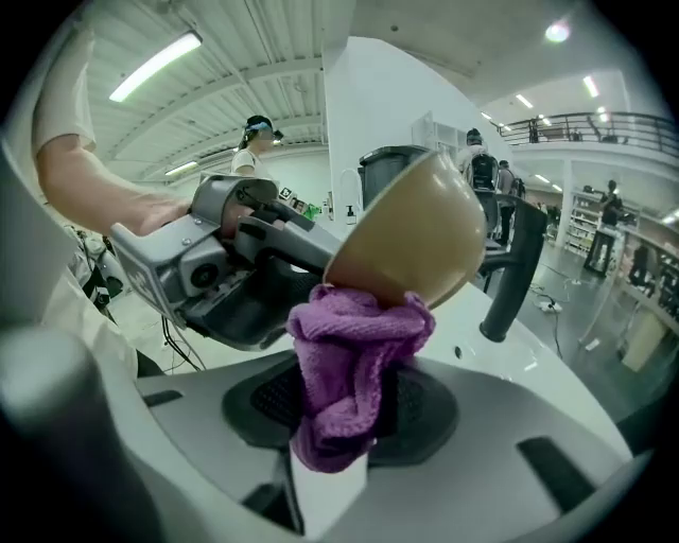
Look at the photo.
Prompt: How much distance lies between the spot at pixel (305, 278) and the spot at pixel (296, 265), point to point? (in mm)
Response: 13 millimetres

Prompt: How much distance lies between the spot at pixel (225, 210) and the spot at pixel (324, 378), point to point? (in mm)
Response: 129 millimetres

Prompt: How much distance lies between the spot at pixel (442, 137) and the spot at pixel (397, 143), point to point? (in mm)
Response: 789 millimetres

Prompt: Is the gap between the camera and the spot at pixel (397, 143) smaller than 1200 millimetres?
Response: No

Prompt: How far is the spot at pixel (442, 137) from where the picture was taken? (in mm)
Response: 1616 millimetres

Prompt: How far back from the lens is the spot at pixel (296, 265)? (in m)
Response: 0.119 metres

